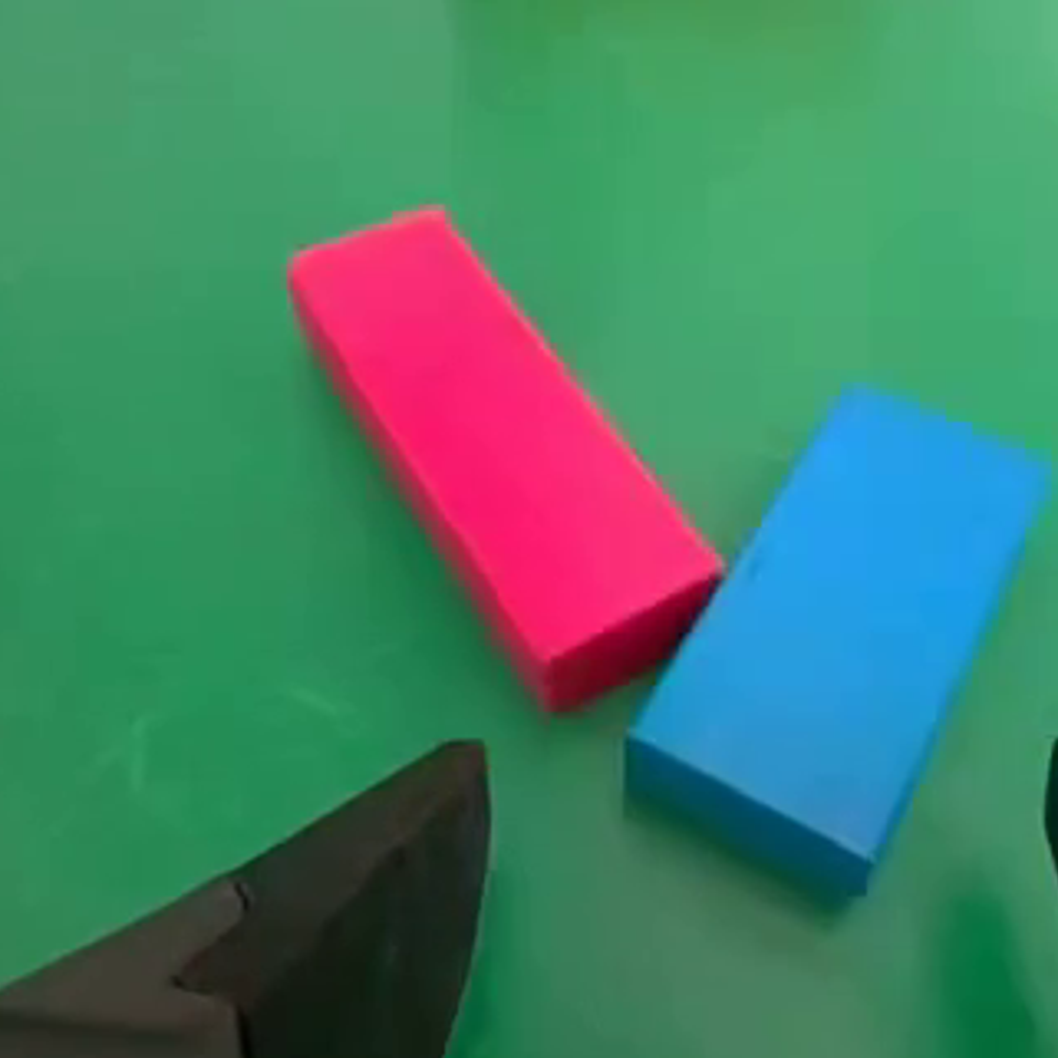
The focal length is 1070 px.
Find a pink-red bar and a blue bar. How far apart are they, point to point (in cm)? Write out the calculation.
Pink-red bar: at (499, 446), depth ≈ 13.5 cm
Blue bar: at (845, 634), depth ≈ 12.1 cm
Offset in the image plane ≈ 4.8 cm
Depth offset = 13.5 - 12.1 = 1.4 cm
Straight-line distance = sqrt(offset in the image plane^2 + depth offset^2) = sqrt(4.8^2 + 1.4^2) = 5.0 cm
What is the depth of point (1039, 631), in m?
0.141
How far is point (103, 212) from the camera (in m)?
0.178
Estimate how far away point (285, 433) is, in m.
0.155
